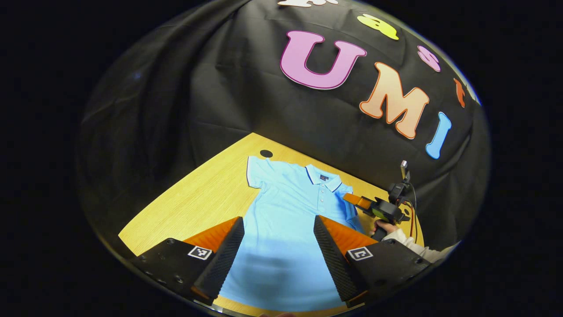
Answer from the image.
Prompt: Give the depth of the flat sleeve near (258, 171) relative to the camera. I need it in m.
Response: 0.45 m

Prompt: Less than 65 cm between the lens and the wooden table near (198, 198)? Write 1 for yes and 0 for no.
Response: 1

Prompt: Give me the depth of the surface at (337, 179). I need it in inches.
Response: 21 in

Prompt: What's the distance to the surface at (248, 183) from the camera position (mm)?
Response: 398 mm

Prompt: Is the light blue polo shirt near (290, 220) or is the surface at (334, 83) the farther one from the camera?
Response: The surface at (334, 83)

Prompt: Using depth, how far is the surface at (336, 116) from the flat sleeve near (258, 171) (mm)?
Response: 371 mm

